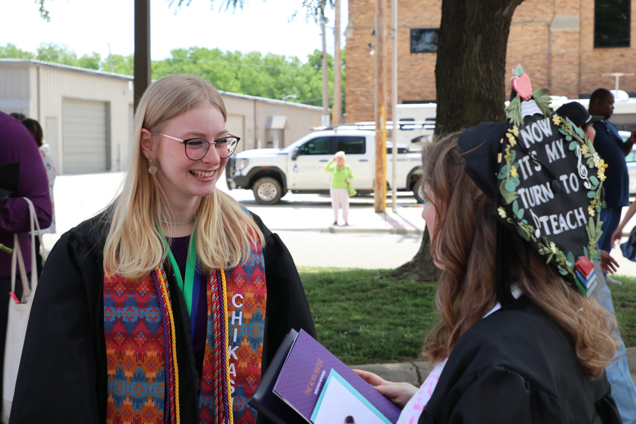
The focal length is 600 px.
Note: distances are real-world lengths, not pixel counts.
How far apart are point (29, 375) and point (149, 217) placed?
0.61 m

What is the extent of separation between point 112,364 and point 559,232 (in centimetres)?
135

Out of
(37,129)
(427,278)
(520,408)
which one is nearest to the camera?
(520,408)

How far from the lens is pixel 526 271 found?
1.35m

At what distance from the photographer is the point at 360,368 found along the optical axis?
4.24 meters

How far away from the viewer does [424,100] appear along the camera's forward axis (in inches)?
1081

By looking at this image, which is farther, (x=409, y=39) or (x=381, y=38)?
(x=409, y=39)

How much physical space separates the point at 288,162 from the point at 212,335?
16294mm

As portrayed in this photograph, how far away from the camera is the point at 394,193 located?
15.9m

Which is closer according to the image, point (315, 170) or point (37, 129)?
point (37, 129)

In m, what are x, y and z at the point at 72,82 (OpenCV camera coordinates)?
(-12.14, -6.42, 29.64)

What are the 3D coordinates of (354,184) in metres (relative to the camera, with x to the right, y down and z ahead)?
(1.12, -0.83, 18.39)

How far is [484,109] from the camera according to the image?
6555 mm

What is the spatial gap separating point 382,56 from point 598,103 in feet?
34.9

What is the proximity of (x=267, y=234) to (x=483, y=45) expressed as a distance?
5.08m

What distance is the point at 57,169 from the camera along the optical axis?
2777 cm

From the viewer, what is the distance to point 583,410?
1301 millimetres

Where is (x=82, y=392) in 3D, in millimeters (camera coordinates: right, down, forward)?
(-692, 531, 1768)

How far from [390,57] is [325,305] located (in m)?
23.0

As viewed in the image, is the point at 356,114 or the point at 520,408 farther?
the point at 356,114

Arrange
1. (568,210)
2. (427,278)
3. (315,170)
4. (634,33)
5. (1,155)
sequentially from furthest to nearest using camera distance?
(634,33) → (315,170) → (427,278) → (1,155) → (568,210)

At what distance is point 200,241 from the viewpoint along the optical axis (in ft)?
6.61

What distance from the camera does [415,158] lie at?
18062mm
